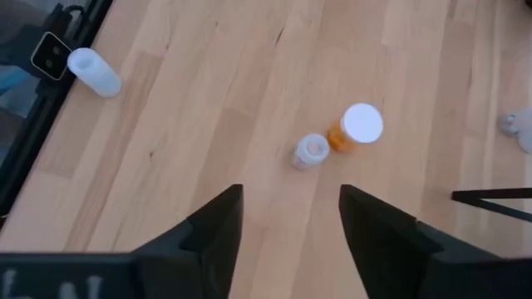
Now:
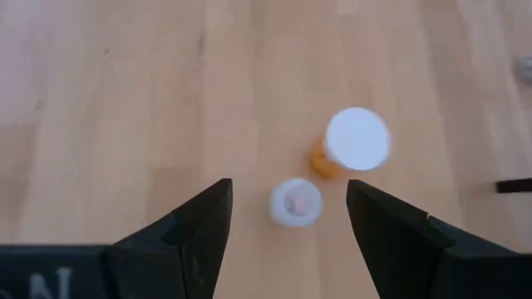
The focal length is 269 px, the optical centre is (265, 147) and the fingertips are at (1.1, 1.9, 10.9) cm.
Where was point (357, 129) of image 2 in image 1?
[364, 117]
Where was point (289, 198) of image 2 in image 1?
[310, 142]
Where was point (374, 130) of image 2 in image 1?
[374, 120]
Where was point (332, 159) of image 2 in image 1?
[343, 132]
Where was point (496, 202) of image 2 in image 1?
[448, 204]
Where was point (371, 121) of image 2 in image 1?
[374, 114]
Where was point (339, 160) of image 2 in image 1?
[347, 134]
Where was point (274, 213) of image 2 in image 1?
[298, 151]
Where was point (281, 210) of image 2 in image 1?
[303, 149]
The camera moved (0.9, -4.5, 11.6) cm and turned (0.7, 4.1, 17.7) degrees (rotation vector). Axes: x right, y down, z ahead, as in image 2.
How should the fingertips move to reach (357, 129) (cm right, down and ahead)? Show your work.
Same point in image 1: (364, 117)
Lens distortion: small
Corrected for the turn = (364, 117) rotated by (-0.7, -4.1, -17.7) degrees = (330, 96)
Disparity in y = 96 - 129 = -33 px
Pixels from centre = 96 - 147 = -51 px
Depth = (focal length * move down - pixels from centre * move ahead) / disparity = (269 * (-4.5) - (-51) * 11.6) / (-33) = (-1210.5 - (-591.6)) / (-33) = -618.9 / (-33) = 18.8 cm
Right of the camera = (x - centre x) * depth / focal length = (357 - 265) * 18.8 / 269 = 6.4 cm
Down from the camera = (y - centre y) * depth / focal length = (129 - 147) * 18.8 / 269 = -1.3 cm
Offset = (right, down, depth) - fingertips = (6.4, -1.3, 18.8) - (1.1, 1.9, 10.9) = (5.3, -3.2, 7.9) cm
Between the fingers? no
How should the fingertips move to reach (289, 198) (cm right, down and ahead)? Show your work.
Same point in image 1: (310, 142)
Lens distortion: small
Corrected for the turn = (310, 142) rotated by (-0.7, -4.1, -17.7) degrees = (288, 135)
Disparity in y = 135 - 198 = -63 px
Pixels from centre = 135 - 147 = -12 px
Depth = (focal length * move down - pixels from centre * move ahead) / disparity = (269 * (-4.5) - (-12) * 11.6) / (-63) = (-1210.5 - (-139.2)) / (-63) = -1071.3 / (-63) = 17.0 cm
Right of the camera = (x - centre x) * depth / focal length = (289 - 265) * 17.0 / 269 = 1.5 cm
Down from the camera = (y - centre y) * depth / focal length = (198 - 147) * 17.0 / 269 = 3.2 cm
Offset = (right, down, depth) - fingertips = (1.5, 3.2, 17.0) - (1.1, 1.9, 10.9) = (0.4, 1.3, 6.1) cm
Between the fingers? no
